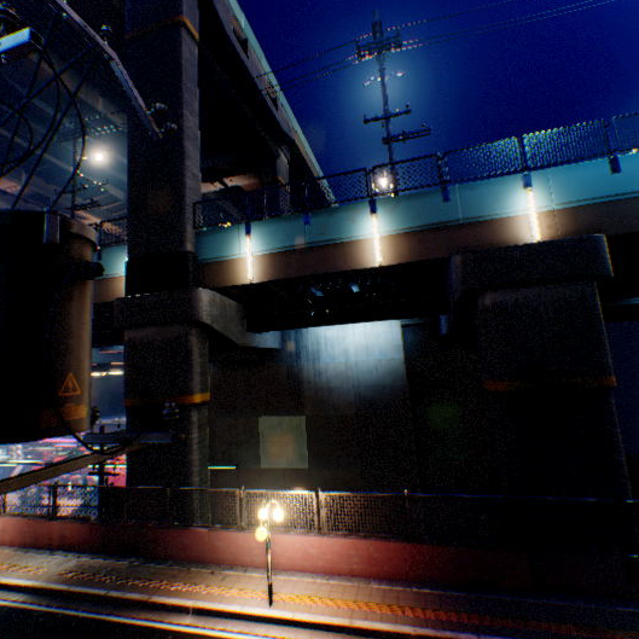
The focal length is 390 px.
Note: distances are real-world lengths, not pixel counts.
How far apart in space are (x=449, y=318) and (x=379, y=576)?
377 inches

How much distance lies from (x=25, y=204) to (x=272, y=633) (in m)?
45.1

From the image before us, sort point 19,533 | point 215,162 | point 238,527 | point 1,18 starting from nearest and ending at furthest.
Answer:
point 1,18
point 238,527
point 19,533
point 215,162

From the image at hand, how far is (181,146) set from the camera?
15951 mm

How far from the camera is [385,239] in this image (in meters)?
14.3

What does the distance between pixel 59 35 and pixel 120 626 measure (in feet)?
93.4

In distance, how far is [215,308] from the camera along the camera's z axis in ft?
52.5

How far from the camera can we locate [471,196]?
538 inches

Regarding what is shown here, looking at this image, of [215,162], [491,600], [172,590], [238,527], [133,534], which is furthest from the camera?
[215,162]

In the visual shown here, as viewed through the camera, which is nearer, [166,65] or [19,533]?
[19,533]

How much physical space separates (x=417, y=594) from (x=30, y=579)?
1149 cm

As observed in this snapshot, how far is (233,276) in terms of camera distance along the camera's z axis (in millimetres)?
15548

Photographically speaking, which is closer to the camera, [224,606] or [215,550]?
[224,606]

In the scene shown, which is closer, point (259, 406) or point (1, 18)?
point (1, 18)

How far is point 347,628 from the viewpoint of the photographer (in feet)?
30.6

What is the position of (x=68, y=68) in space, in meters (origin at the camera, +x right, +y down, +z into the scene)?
(-2.94, -2.95, 4.21)

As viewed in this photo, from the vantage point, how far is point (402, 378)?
22265mm

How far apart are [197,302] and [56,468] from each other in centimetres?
1253

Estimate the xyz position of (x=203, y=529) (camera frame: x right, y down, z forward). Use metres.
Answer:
(-3.71, 6.65, 12.41)

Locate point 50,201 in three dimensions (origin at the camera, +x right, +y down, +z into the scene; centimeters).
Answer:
(-2595, -1146, 3516)

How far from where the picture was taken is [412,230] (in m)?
14.1

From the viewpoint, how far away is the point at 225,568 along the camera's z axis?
471 inches

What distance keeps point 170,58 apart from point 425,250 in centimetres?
1422
